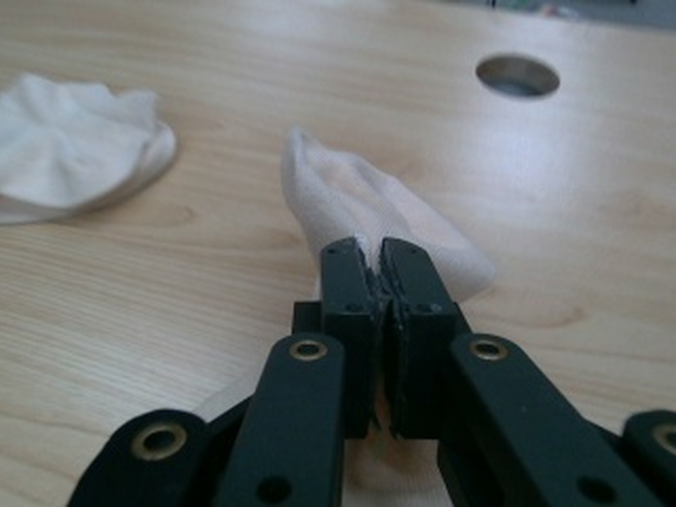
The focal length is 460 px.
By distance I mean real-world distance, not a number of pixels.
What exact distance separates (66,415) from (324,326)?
12.3 centimetres

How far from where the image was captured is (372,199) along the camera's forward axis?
133 mm

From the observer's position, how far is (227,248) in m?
0.20

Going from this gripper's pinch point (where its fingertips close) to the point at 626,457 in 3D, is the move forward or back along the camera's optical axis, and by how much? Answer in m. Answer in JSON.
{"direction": "back", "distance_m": 0.055}

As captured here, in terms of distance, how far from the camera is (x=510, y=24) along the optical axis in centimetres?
31.9

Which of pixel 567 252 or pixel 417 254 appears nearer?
pixel 417 254

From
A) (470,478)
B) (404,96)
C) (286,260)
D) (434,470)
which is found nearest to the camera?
(470,478)

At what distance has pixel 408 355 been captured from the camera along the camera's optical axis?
0.08 m

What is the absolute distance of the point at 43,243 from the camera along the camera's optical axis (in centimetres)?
19.7

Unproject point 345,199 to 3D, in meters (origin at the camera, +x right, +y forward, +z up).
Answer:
(0.002, 0.128, 0.015)

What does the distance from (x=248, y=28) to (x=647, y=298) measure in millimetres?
285

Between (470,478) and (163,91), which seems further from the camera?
(163,91)

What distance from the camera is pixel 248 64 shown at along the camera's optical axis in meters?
0.28

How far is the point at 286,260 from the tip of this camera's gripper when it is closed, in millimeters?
85

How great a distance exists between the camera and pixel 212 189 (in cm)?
21.8

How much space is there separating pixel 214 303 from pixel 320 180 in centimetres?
7.8

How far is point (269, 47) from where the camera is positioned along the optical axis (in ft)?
0.98

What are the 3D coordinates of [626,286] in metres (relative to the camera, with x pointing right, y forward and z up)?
(0.116, 0.185, -0.013)

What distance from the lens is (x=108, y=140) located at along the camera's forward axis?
0.706 feet

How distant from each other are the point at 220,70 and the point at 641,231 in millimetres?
243

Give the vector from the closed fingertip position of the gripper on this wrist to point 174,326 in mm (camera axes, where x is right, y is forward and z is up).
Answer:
(-70, 60, -21)

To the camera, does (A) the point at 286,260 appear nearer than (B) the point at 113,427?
No

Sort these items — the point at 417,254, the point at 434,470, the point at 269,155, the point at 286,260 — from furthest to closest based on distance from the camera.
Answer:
1. the point at 269,155
2. the point at 286,260
3. the point at 434,470
4. the point at 417,254

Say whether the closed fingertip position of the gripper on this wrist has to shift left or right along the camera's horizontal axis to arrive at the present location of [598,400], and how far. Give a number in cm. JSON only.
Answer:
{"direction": "right", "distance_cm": 8.1}

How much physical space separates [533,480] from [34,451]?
158mm

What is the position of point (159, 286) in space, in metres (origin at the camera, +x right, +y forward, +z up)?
(-0.072, 0.184, -0.013)
